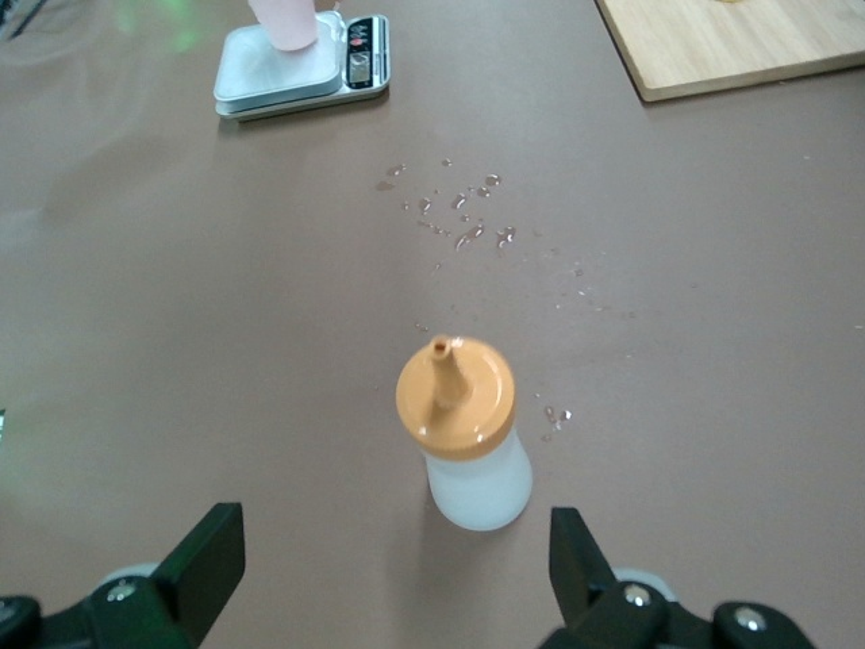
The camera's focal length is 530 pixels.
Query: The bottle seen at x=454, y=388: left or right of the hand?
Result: right
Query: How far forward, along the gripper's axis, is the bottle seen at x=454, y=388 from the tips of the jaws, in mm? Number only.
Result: 59
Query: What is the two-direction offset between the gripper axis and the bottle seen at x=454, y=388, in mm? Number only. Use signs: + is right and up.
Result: (19, 27)
